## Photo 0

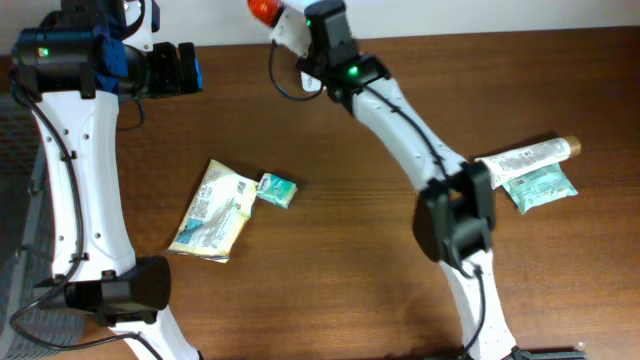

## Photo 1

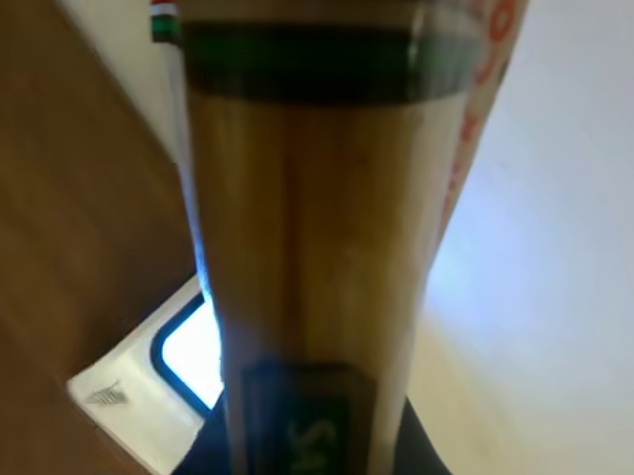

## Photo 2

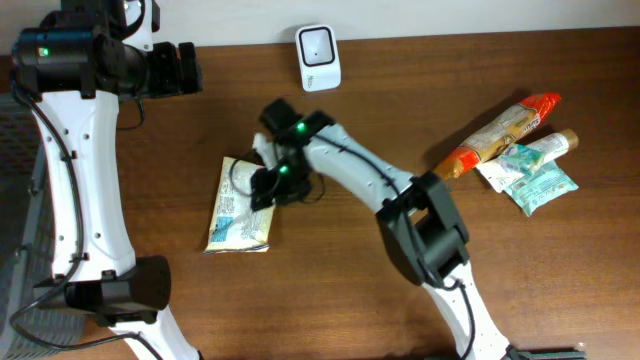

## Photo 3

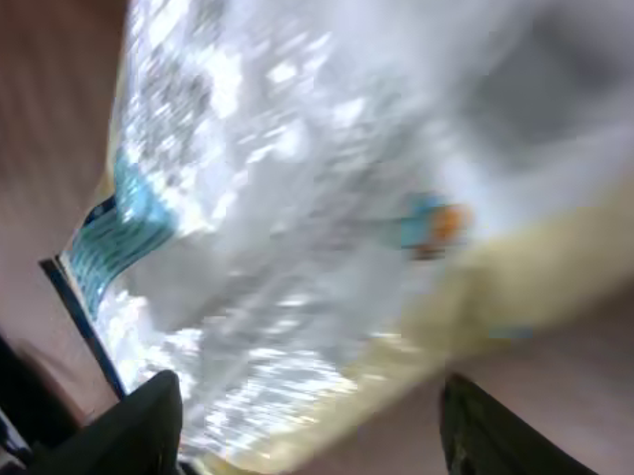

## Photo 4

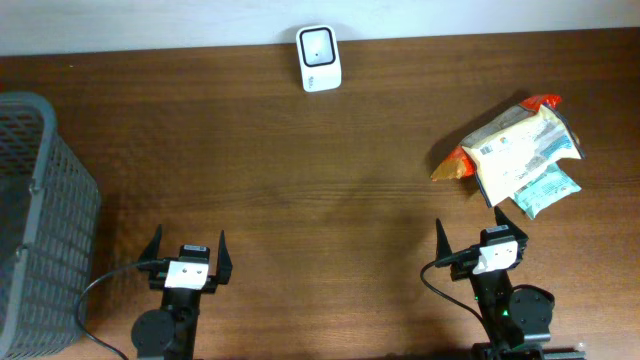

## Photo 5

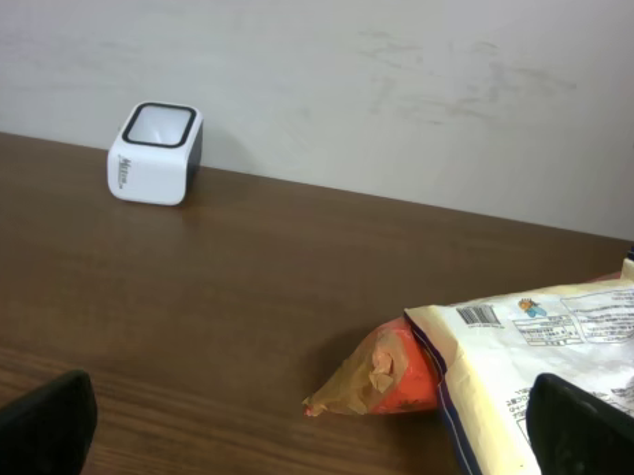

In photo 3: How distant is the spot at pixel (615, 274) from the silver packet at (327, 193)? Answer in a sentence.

The distance separating the silver packet at (327, 193) and the spot at pixel (615, 274) is roughly 0.070 m.

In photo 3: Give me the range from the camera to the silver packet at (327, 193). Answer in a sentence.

Measured from the camera, the silver packet at (327, 193) is 0.123 m away.

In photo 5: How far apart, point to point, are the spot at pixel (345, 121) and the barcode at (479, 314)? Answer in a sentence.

The 3D distance between the spot at pixel (345, 121) and the barcode at (479, 314) comes to 0.365 m.

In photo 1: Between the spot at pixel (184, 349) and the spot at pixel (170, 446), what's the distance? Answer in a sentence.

Between the spot at pixel (184, 349) and the spot at pixel (170, 446), the distance is 0.051 m.

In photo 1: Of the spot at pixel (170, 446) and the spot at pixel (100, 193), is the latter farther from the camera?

Yes.

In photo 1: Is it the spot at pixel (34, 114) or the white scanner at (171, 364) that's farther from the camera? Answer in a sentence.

Of the spot at pixel (34, 114) and the white scanner at (171, 364), the one farther from the camera is the spot at pixel (34, 114).

